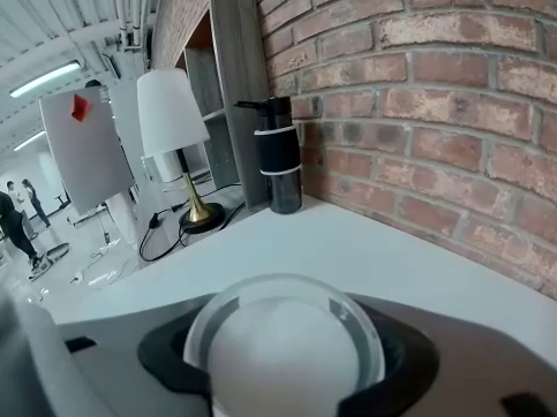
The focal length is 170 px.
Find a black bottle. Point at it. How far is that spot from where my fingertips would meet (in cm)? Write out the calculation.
Where the fingertips would meet: at (271, 291), depth ≈ 10.7 cm
Black bottle: at (280, 161), depth ≈ 34.1 cm
Ahead = object depth − fingertip depth = 34.1 − 10.7 = 23.4 cm
Right of the fingertips ≈ 0.4 cm
Down from the fingertips ≈ -15.0 cm
Straight-line distance = √(ahead² + right² + down²) = √(23.4² + 0.4² + (-15.0)²) = 27.8 cm
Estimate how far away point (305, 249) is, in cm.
30.0
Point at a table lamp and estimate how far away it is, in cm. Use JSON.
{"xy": [172, 124], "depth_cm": 29.4}
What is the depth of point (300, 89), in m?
0.352
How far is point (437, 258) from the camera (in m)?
0.228
